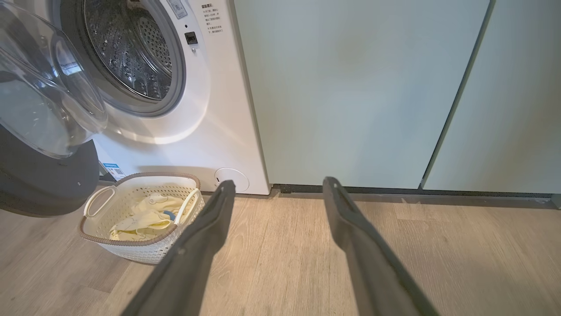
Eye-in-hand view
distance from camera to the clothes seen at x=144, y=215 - 0.551 metres.
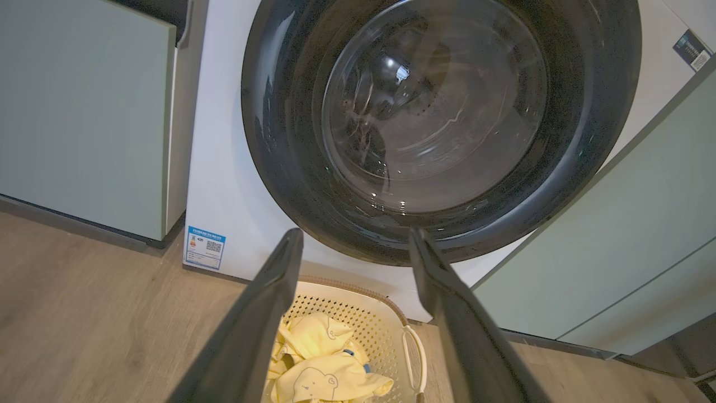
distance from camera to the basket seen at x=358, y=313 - 0.569 metres.
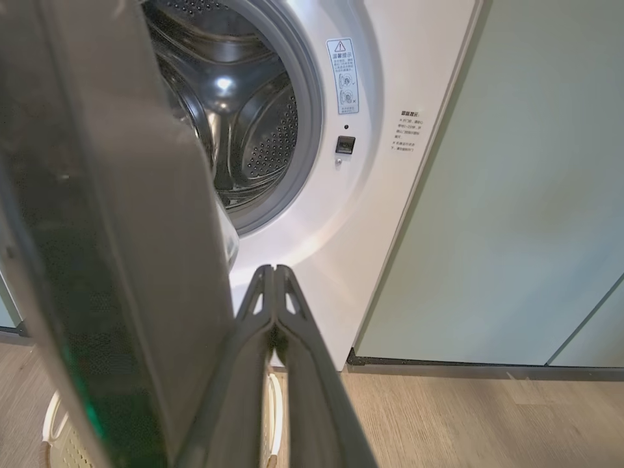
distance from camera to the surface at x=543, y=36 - 0.359 metres.
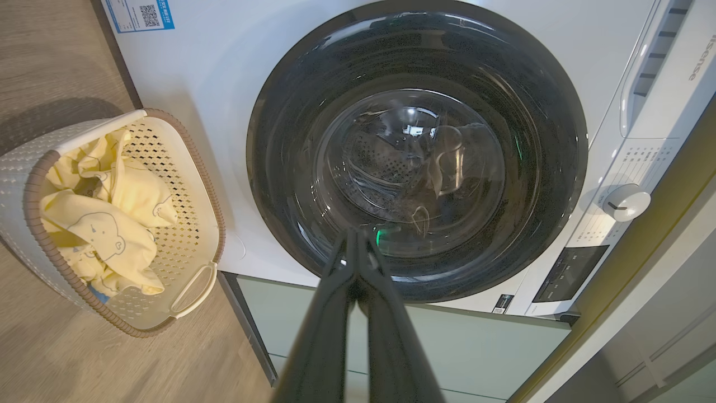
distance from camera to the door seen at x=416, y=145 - 0.437 metres.
